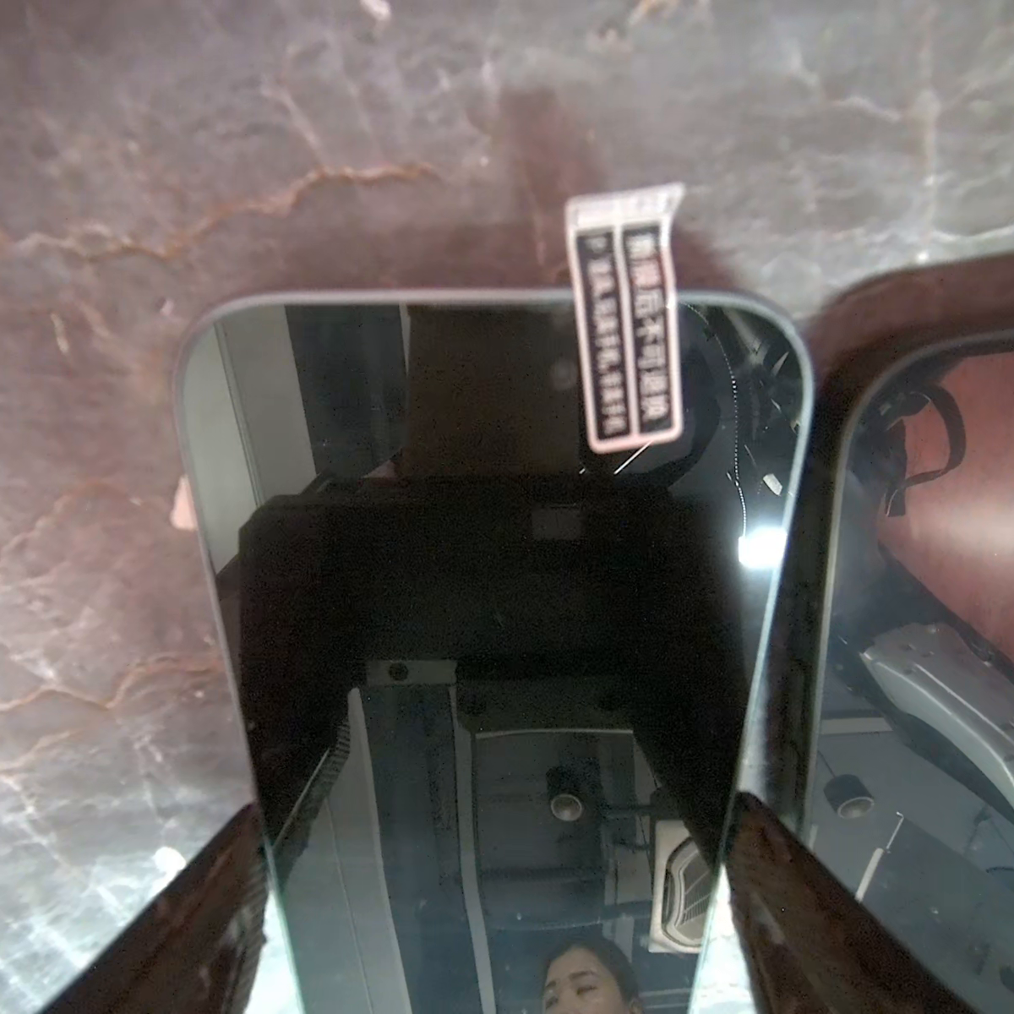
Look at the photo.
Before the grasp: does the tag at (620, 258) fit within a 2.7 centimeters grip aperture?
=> Yes.
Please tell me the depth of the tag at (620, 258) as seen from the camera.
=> About 6.7 centimeters.
